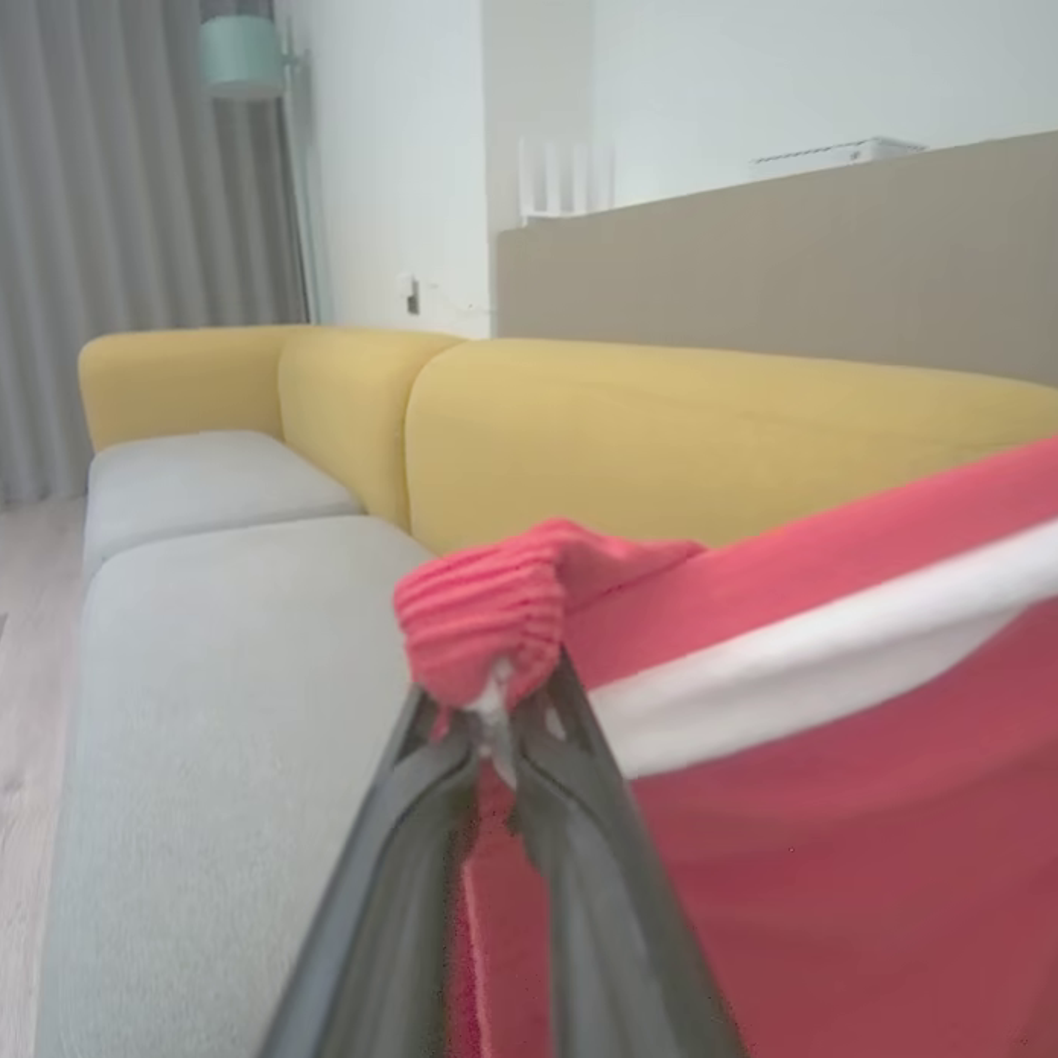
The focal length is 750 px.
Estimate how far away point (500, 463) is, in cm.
109.4
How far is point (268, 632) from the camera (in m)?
0.923
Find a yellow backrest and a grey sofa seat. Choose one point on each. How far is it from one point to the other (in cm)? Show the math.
Yellow backrest: pixel (637, 439), depth ≈ 80.7 cm
Grey sofa seat: pixel (210, 481), depth ≈ 174.1 cm
Difference across the image ≈ 82.0 cm
Depth difference = 174.1 − 80.7 = 93.4 cm
Distance = √(difference across the image² + depth difference²) = √(82.0² + 93.4²) = 124.3 cm
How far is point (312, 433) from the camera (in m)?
2.115
